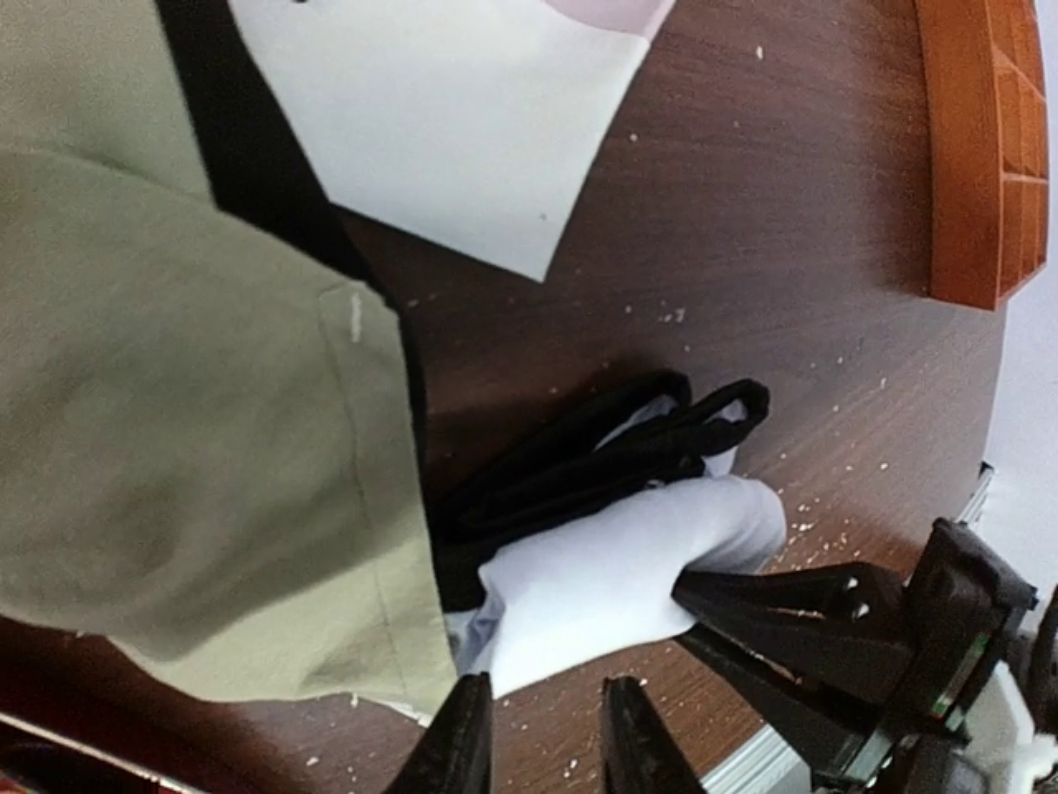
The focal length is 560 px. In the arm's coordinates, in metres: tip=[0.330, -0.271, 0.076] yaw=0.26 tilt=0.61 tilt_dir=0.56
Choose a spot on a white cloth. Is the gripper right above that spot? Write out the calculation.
White cloth: at (579, 591)
Spot straight below the gripper: (457, 598)
Gap right in the image ≈ 0.028 m
Gap up in the image ≈ -0.002 m
Image right, in the arm's axes = (cos(yaw), sin(yaw)) = (cos(0.26), sin(0.26)) = (0.966, 0.257)
Image up, in the arm's axes = (-sin(yaw), cos(yaw)) = (-0.257, 0.966)
Move = gap right × image right + gap up × image up = 0.028 × (0.966, 0.257) + (-0.002) × (-0.257, 0.966) = (0.028, 0.005) m
Target = tip + move = (0.330, -0.271) + (0.028, 0.005) = (0.358, -0.266) m
Distance to move = √(0.028² + 0.005²) = 0.028 m
Lined up (within 0.02 m)? 0.028 ≥ 0.02, so no
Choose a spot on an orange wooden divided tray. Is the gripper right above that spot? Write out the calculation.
Orange wooden divided tray: at (982, 273)
Spot straight below the gripper: (457, 598)
Gap right in the image ≈ 0.345 m
Gap up in the image ≈ 0.088 m
Image right, in the arm's axes = (cos(yaw), sin(yaw)) = (cos(0.26), sin(0.26)) = (0.966, 0.257)
Image up, in the arm's axes = (-sin(yaw), cos(yaw)) = (-0.257, 0.966)
Move = gap right × image right + gap up × image up = 0.345 × (0.966, 0.257) + 0.088 × (-0.257, 0.966) = (0.311, 0.174) m
Target = tip + move = (0.330, -0.271) + (0.311, 0.174) = (0.641, -0.097) m
Distance to move = √(0.311² + 0.174²) = 0.356 m
Lined up (within 0.02 m)? 0.356 ≥ 0.02, so no
